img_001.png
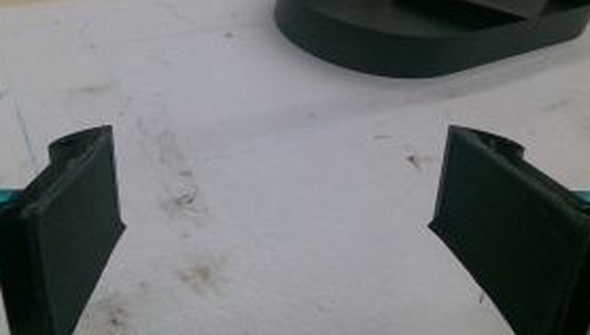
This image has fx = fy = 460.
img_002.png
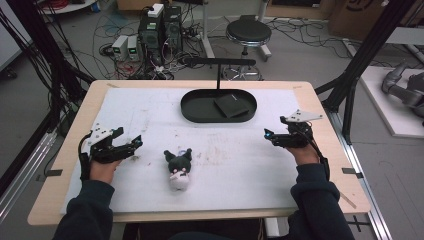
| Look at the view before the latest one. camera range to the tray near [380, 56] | 29.4 cm |
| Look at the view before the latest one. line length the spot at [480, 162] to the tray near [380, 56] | 21.2 cm |
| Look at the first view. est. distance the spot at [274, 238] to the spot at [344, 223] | 3.3 cm |
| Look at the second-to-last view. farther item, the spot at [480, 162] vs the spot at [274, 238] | the spot at [274, 238] |
